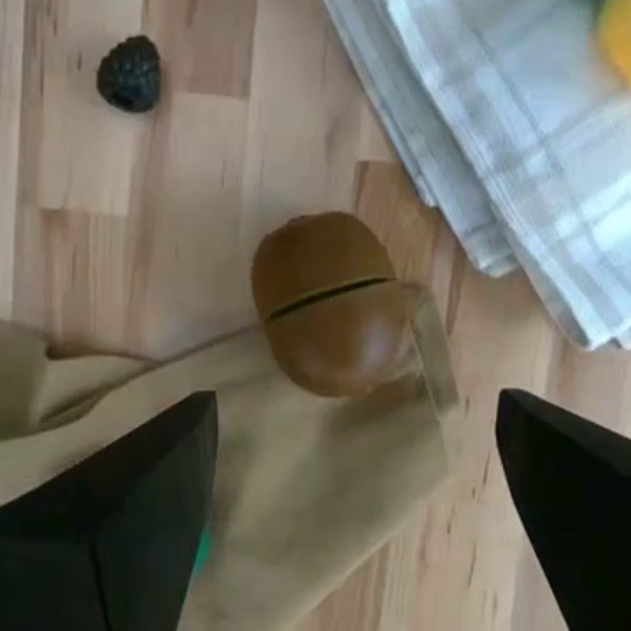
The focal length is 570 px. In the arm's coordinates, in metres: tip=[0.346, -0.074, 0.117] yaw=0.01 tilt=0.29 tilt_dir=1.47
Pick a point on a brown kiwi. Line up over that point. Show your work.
Brown kiwi: pixel (332, 325)
Spot straight below the gripper: (336, 355)
Error right in the picture ≈ -0.002 m
Error up in the picture ≈ 0.010 m
Picture right, in the arm's axes = (cos(yaw), sin(yaw)) = (cos(0.01), sin(0.01)) = (1.000, 0.010)
Picture up, in the arm's axes = (-sin(yaw), cos(yaw)) = (-0.010, 1.000)
Move = error right × picture right + error up × picture up = -0.002 × (1.000, 0.010) + 0.010 × (-0.010, 1.000) = (-0.002, 0.010) m
Goal = tip + move = (0.346, -0.074) + (-0.002, 0.010) = (0.344, -0.064) m
Distance to move = √((-0.002)² + 0.010²) = 0.010 m
Lined up before the move (within 0.02 m)? 0.010 < 0.02, so yes
